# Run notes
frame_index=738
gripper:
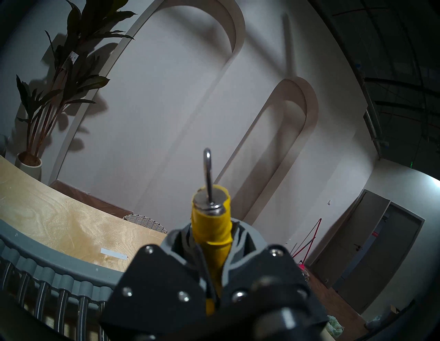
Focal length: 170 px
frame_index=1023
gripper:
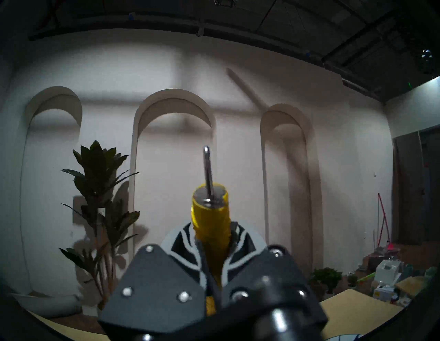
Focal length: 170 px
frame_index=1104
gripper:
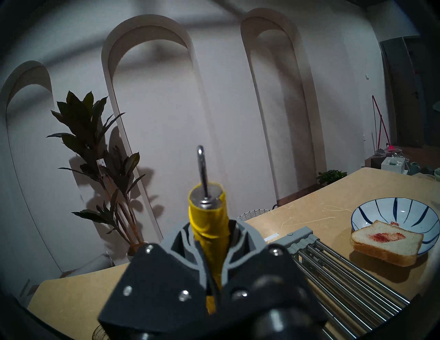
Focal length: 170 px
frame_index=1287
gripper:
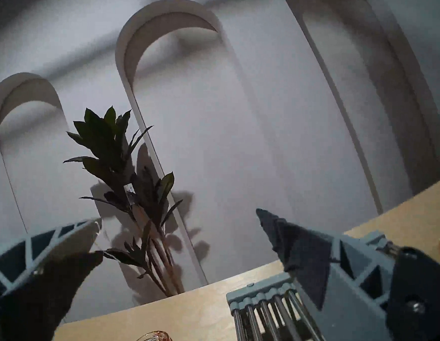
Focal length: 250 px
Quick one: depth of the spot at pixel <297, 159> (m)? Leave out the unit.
1.65
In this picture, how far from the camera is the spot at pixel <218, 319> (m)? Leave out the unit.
0.40
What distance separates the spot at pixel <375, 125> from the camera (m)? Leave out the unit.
1.85
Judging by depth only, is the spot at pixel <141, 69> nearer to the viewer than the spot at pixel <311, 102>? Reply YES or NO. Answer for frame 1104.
YES
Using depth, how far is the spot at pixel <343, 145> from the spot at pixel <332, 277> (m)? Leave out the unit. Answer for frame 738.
2.62
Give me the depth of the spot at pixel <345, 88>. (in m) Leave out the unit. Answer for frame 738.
1.97
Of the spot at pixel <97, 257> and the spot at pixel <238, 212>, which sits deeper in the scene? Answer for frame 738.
spot at pixel <238, 212>
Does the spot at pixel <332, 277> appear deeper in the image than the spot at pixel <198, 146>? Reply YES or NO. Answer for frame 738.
YES
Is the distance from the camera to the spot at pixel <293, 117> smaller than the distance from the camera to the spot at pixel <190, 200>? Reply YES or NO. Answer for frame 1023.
NO
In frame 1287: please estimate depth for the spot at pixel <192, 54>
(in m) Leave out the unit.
1.78
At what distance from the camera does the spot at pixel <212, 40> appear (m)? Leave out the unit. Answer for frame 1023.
1.86
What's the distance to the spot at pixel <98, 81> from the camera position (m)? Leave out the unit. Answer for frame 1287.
1.57
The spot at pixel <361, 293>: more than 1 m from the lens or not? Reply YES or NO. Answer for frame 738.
YES
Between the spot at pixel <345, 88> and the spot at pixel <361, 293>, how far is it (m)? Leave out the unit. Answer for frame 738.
3.67
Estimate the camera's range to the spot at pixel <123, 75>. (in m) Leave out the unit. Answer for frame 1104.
1.42
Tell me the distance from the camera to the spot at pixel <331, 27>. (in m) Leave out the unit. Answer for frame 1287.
1.81
